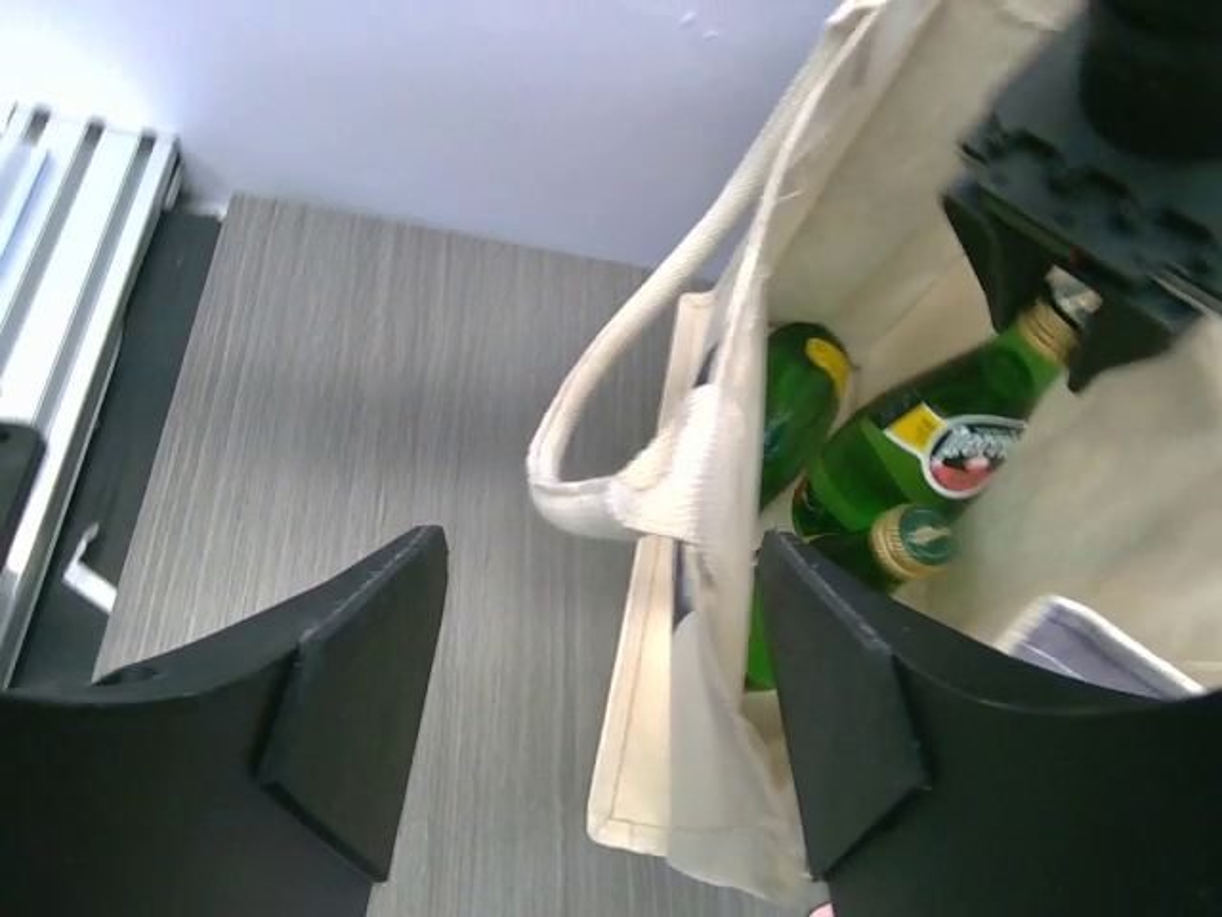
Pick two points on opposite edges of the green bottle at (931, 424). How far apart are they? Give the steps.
Physical size ≈ 5.0 cm
Endpoints: (906, 383), (975, 493)
Size in the image = √((975 - 906)² + (493 - 383)²) = 130 px
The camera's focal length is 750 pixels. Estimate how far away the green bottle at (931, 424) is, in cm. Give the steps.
Distance = focal length × physical size / size in the image = 750 × 5.0 / 130 = 28.8 cm
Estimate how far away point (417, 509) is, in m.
0.421
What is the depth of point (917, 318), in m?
0.463
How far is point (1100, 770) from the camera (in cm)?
4.9
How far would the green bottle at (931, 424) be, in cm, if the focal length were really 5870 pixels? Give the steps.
Distance = focal length × physical size / size in the image = 5870 × 5.0 / 130 = 225.8 cm
